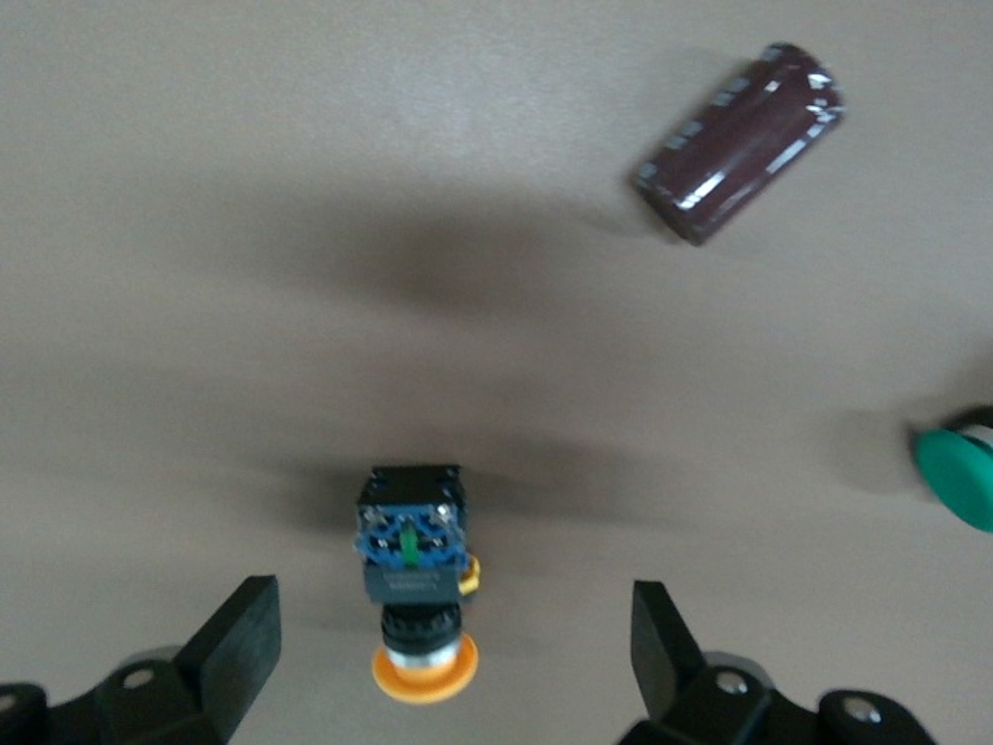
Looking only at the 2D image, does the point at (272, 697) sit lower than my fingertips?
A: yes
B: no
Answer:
A
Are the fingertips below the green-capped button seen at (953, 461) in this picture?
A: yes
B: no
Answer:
A
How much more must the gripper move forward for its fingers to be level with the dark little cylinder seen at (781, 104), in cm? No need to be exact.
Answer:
1 cm
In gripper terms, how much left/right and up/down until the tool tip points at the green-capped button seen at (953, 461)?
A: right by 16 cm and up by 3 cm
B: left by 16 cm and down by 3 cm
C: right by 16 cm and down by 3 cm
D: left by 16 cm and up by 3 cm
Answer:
A
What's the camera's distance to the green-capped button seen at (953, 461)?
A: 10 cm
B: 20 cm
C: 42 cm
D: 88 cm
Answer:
B
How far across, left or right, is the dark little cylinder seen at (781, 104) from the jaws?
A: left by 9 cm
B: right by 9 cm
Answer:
B
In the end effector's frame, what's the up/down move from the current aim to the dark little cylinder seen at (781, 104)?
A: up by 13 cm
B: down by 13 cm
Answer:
A
